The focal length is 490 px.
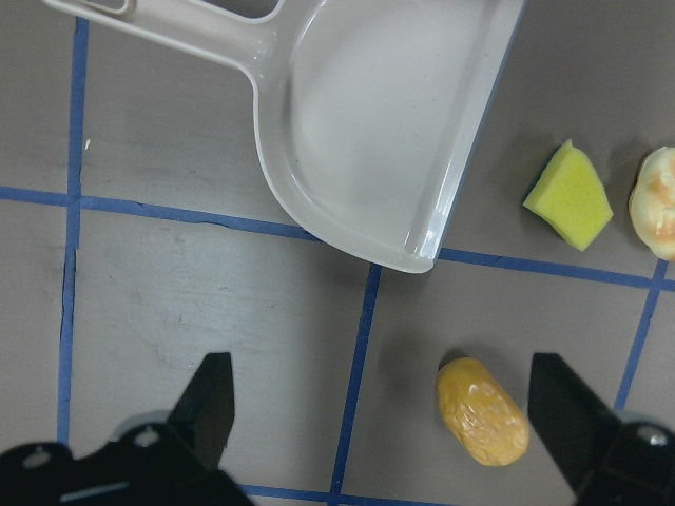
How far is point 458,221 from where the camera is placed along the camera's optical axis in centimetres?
39.5

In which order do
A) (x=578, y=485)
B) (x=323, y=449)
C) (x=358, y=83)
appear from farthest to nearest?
(x=323, y=449), (x=358, y=83), (x=578, y=485)

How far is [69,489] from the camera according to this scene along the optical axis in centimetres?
8.8

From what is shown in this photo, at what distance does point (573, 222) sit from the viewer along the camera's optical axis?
37.6 centimetres

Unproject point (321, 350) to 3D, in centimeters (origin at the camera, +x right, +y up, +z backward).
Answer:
(-2.1, -8.4, -41.4)

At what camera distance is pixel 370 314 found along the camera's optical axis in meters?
0.409

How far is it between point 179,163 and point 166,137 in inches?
0.84

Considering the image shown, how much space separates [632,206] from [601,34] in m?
0.133

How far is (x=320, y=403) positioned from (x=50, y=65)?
33.5cm

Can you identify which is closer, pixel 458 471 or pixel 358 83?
pixel 358 83

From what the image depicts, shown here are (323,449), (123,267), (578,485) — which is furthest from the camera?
(323,449)

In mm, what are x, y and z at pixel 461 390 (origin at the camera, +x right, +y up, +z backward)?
(89, -107, -378)

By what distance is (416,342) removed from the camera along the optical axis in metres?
0.416

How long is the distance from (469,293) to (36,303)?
0.350m

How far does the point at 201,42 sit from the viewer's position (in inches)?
11.73

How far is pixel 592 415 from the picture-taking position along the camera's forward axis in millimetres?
111

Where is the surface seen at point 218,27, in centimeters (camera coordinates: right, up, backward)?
(-7.7, 13.5, -29.9)

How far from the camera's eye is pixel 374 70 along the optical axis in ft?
1.197

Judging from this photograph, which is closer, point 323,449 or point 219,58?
point 219,58

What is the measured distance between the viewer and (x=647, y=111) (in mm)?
382

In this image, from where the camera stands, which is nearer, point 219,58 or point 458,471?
point 219,58

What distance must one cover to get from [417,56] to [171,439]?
0.333m

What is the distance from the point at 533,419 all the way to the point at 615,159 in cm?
31.6
